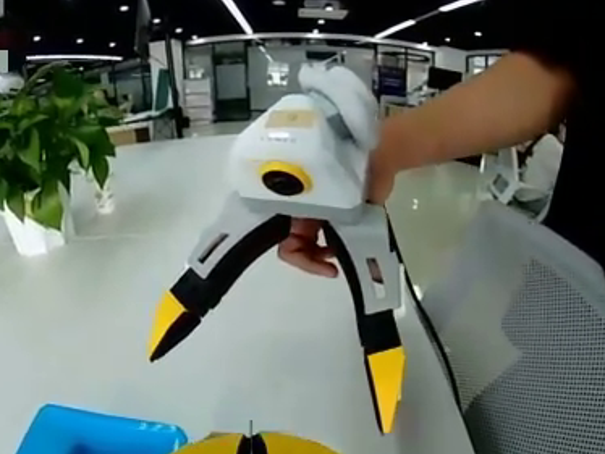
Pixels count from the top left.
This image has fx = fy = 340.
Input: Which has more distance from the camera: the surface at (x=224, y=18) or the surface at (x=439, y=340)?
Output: the surface at (x=224, y=18)
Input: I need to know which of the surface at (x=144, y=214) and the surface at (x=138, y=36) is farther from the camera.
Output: the surface at (x=138, y=36)
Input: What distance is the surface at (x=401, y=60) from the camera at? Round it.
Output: approximately 5.6 m
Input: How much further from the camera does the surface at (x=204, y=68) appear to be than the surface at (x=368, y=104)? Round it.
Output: approximately 5.5 m
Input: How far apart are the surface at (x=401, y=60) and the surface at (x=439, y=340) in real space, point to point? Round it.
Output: approximately 6.4 m
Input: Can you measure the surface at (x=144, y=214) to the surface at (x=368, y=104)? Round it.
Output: approximately 0.6 m
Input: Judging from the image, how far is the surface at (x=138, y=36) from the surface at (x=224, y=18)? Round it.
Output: approximately 4.4 m
